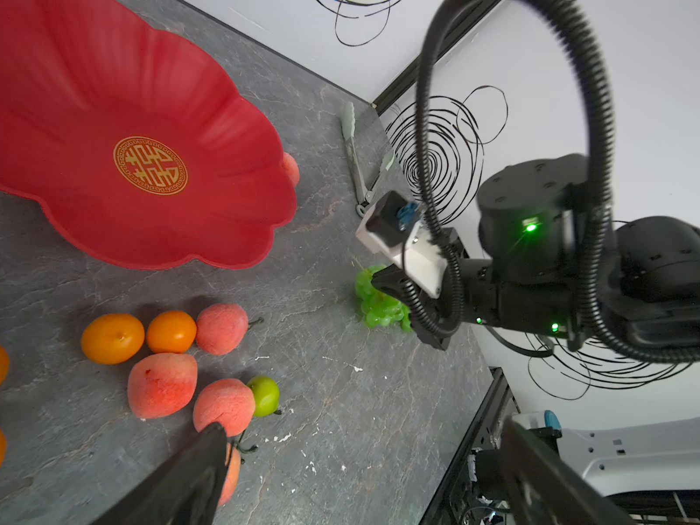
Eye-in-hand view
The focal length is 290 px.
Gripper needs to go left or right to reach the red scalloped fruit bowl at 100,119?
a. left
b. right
a. left
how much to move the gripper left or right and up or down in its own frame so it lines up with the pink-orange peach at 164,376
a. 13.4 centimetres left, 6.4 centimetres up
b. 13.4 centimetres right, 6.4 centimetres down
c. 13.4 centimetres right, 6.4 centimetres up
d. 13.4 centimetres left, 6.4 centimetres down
d. 13.4 centimetres left, 6.4 centimetres down
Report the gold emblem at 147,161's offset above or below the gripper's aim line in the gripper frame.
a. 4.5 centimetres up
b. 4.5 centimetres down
a. 4.5 centimetres up
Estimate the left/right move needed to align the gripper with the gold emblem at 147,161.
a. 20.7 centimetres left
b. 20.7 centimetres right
a. 20.7 centimetres left
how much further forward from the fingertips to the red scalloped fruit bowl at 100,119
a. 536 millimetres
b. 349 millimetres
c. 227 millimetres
c. 227 millimetres
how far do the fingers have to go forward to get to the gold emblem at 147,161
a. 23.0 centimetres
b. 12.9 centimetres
a. 23.0 centimetres
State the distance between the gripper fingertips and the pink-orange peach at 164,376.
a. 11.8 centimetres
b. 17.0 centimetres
b. 17.0 centimetres
